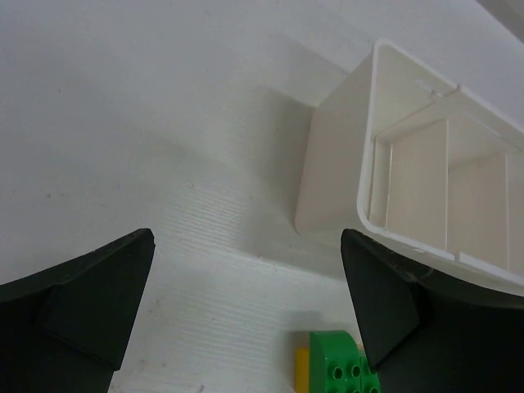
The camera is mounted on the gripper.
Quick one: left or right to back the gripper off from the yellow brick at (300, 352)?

left

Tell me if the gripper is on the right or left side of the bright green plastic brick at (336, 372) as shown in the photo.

left

